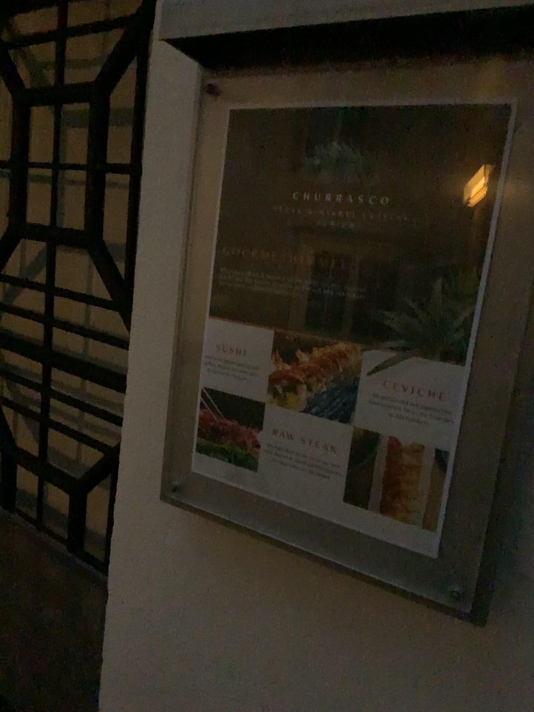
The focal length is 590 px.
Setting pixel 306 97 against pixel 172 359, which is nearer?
pixel 306 97

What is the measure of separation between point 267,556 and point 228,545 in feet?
0.18

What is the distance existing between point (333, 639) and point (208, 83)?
0.66 m

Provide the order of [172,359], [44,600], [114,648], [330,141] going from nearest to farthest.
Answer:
[330,141] < [172,359] < [114,648] < [44,600]

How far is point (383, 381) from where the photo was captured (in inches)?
22.9

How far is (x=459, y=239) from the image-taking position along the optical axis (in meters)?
0.53

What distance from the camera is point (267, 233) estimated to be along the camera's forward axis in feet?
2.08

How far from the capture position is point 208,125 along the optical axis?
0.67 metres

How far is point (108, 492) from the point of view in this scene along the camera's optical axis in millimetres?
1621

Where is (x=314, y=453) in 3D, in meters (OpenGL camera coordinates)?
(0.05, -0.11, -0.62)

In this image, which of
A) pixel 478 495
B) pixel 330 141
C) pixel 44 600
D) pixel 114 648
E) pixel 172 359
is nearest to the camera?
pixel 478 495

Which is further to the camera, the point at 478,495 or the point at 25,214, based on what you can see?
the point at 25,214

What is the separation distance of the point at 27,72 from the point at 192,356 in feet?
4.31

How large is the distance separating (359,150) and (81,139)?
121 centimetres

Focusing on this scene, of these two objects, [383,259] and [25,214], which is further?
[25,214]

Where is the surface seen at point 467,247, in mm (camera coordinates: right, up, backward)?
(180, 90, -528)

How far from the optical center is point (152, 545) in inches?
31.7

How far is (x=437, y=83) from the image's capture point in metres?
0.54

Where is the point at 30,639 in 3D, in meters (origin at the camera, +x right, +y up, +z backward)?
(-0.65, -0.81, -1.64)

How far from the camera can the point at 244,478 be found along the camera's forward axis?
68 centimetres

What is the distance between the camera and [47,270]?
1.50 m

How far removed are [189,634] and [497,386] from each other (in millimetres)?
539

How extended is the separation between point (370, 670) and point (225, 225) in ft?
1.74
